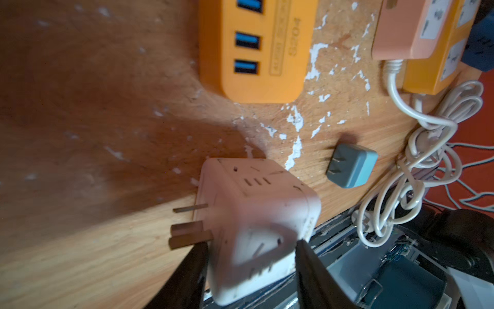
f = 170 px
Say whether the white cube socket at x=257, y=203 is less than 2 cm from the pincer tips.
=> nope
